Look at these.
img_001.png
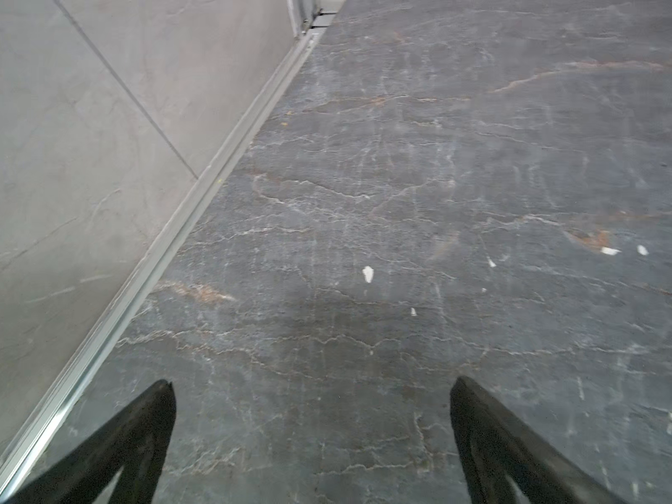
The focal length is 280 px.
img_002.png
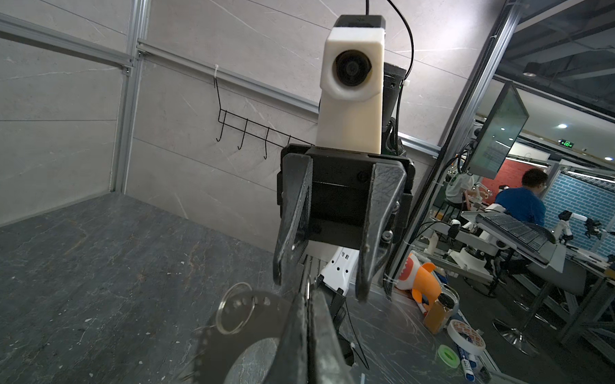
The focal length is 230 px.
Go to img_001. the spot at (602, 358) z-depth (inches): 5.7
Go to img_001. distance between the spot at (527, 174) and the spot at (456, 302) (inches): 3.9
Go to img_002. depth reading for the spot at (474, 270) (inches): 44.2
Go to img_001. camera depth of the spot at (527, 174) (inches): 7.7
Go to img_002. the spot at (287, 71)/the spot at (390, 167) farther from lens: spot at (287, 71)
